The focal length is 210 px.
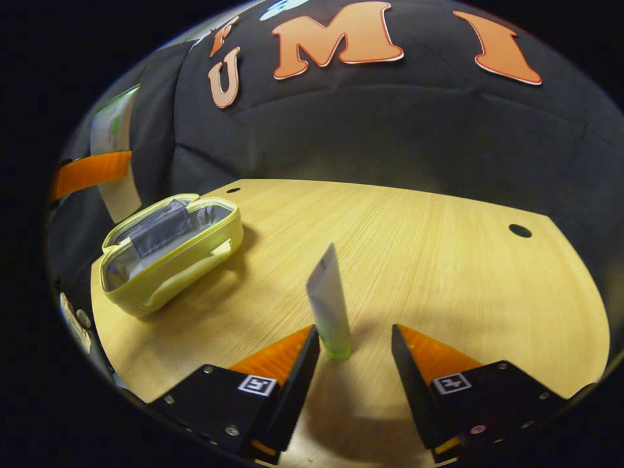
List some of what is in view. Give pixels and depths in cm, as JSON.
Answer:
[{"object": "smaller pale tube", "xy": [329, 299], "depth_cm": 11.8}, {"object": "suitcase", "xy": [181, 276], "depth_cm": 23.1}, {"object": "wooden table", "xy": [441, 260], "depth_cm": 24.4}]

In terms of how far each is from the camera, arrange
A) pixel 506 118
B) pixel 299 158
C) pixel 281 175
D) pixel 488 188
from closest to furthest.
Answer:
1. pixel 506 118
2. pixel 488 188
3. pixel 299 158
4. pixel 281 175

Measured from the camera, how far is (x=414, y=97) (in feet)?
1.00

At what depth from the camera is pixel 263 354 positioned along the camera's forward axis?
102 millimetres

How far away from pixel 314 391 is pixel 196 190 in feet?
3.43

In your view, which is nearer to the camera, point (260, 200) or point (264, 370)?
point (264, 370)

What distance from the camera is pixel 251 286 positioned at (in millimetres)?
266

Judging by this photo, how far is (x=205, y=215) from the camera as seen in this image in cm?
43.0

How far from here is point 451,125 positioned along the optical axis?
0.990 ft

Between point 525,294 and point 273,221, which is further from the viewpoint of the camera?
point 273,221

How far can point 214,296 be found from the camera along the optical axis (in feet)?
0.83

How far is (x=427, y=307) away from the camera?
18.7 cm

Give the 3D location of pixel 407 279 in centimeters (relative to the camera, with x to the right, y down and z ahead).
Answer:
(11.5, 6.3, 23.1)

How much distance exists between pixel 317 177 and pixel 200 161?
2.084 ft

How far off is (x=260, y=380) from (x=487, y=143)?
51.4 cm

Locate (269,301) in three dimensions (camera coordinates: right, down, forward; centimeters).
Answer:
(-5.4, 9.1, 23.8)

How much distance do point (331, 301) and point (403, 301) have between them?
12.8 centimetres

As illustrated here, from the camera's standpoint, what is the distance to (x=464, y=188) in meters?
0.38
